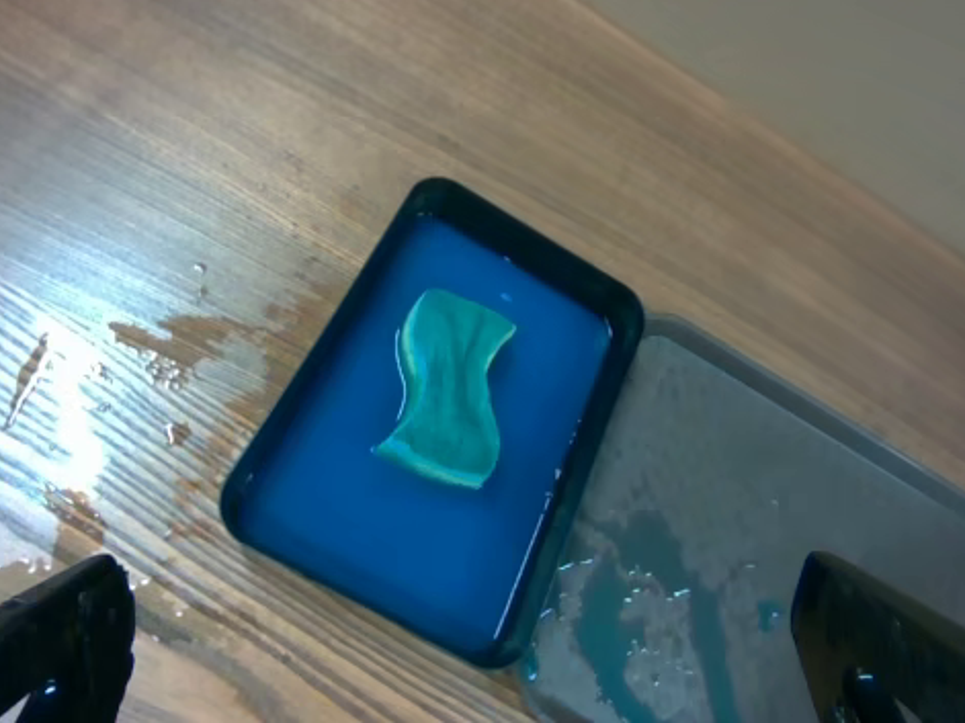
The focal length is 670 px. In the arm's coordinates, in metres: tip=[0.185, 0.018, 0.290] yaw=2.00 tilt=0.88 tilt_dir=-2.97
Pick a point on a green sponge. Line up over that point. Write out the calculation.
Green sponge: at (443, 443)
Where the gripper would land: (290, 615)
Gap right in the picture ≈ 0.076 m
Gap up in the picture ≈ 0.096 m
Picture right, in the arm's axes = (cos(yaw), sin(yaw)) = (cos(2.00), sin(2.00)) = (-0.416, 0.909)
Picture up, in the arm's axes = (-sin(yaw), cos(yaw)) = (-0.909, -0.416)
Move = gap right × picture right + gap up × picture up = 0.076 × (-0.416, 0.909) + 0.096 × (-0.909, -0.416) = (-0.119, 0.029) m
Goal = tip + move = (0.185, 0.018) + (-0.119, 0.029) = (0.066, 0.047) m
Length of the move = √((-0.119)² + 0.029²) = 0.122 m
Lined up to begin with (within 0.02 m)? 0.122 ≥ 0.02, so no
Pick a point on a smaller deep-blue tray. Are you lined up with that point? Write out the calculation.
Smaller deep-blue tray: at (433, 549)
Where the gripper would land: (290, 615)
Gap right in the picture ≈ 0.079 m
Gap up in the picture ≈ 0.039 m
Picture right, in the arm's axes = (cos(yaw), sin(yaw)) = (cos(2.00), sin(2.00)) = (-0.416, 0.909)
Picture up, in the arm's axes = (-sin(yaw), cos(yaw)) = (-0.909, -0.416)
Move = gap right × picture right + gap up × picture up = 0.079 × (-0.416, 0.909) + 0.039 × (-0.909, -0.416) = (-0.068, 0.056) m
Goal = tip + move = (0.185, 0.018) + (-0.068, 0.056) = (0.117, 0.074) m
Length of the move = √((-0.068)² + 0.056²) = 0.088 m
Lined up (within 0.02 m)? 0.088 ≥ 0.02, so no
